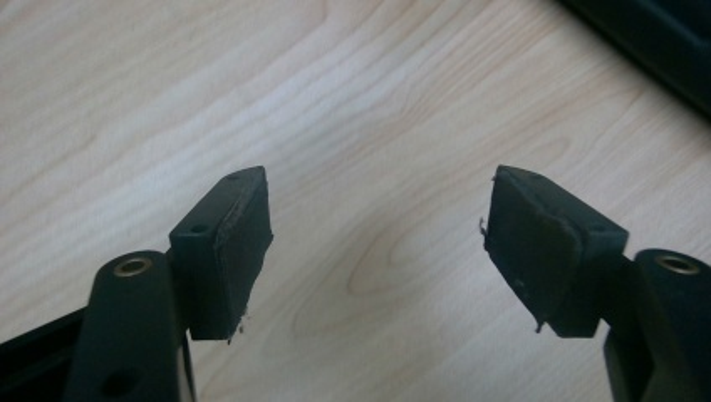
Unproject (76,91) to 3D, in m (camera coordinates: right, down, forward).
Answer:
(-0.137, -0.054, 0.177)

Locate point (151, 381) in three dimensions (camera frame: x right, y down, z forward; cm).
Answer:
(-2.7, 2.4, 4.9)

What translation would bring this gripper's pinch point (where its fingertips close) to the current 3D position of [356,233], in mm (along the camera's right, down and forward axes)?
(-4, 19, 57)

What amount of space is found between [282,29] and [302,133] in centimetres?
5.7

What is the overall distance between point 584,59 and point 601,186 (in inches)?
2.60

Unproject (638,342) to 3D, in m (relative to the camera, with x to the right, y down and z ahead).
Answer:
(0.050, 0.025, 0.064)

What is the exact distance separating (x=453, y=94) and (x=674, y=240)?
121mm

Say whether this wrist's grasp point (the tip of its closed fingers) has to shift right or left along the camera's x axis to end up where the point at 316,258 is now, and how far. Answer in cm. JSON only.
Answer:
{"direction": "left", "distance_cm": 2.2}

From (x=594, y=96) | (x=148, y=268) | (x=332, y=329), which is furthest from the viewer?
(x=594, y=96)

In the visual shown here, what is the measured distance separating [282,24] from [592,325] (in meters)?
0.182

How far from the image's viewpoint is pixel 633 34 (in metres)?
0.166

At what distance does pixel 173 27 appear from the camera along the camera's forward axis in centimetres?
18.4

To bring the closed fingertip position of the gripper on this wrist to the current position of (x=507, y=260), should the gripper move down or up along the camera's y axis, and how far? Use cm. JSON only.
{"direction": "down", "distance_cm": 2.0}

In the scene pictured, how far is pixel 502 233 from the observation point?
99 mm

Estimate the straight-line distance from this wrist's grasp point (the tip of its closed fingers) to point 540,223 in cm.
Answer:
4.6

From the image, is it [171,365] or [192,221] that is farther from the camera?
[192,221]

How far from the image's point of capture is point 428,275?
0.530ft

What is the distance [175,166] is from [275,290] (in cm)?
7.5

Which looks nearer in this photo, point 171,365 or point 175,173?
point 171,365

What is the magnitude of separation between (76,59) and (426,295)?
8.10 inches

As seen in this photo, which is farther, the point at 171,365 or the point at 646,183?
the point at 646,183

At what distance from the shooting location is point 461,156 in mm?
172

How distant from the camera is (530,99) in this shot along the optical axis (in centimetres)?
17.8

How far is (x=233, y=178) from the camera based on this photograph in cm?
10.1

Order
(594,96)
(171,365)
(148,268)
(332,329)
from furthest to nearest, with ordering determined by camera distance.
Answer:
1. (594,96)
2. (332,329)
3. (148,268)
4. (171,365)

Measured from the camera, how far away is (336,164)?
171 millimetres

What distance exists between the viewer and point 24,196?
0.549ft
